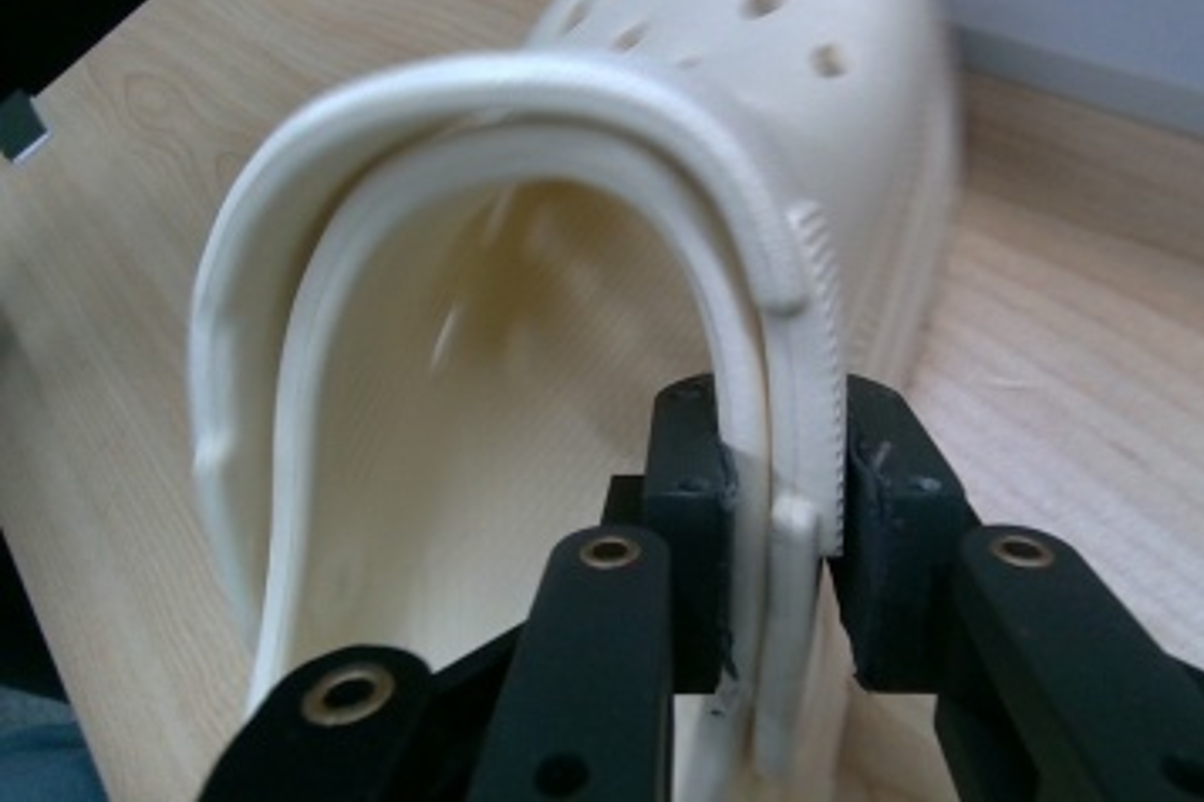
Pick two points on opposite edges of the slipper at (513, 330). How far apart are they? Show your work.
True span ≈ 7.8 cm
Opposite edges: (202, 260), (840, 404)
Span in pixels = √((840 − 202)² + (404 − 260)²) = 654 px
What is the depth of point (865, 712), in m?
0.138
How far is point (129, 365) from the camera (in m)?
0.241
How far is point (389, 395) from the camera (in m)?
0.127
